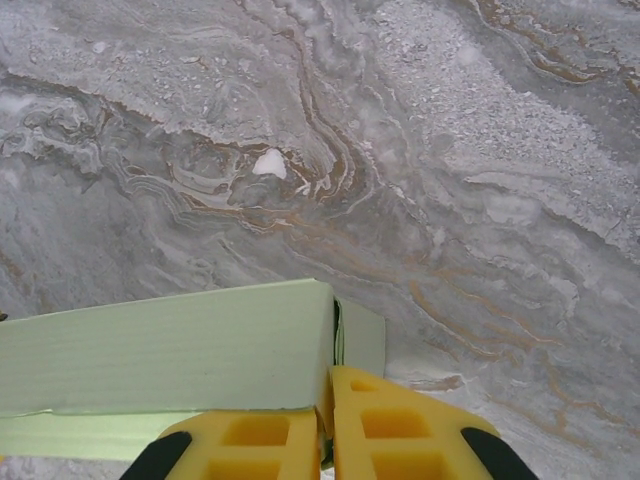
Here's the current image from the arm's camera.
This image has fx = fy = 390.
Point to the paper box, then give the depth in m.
(170, 345), 0.094 m
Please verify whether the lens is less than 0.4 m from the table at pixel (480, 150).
yep
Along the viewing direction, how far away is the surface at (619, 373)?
0.166 m
